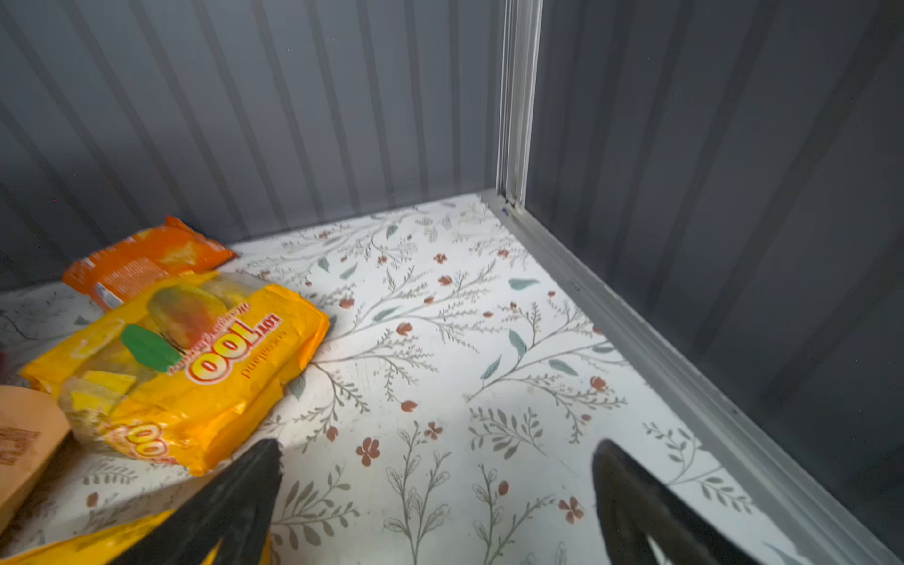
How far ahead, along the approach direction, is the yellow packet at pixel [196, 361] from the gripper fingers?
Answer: 10.7 cm
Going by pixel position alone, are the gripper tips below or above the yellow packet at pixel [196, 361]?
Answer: below
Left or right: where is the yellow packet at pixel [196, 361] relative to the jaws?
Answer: left
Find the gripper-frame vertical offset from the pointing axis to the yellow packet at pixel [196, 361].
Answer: 5.8 cm down
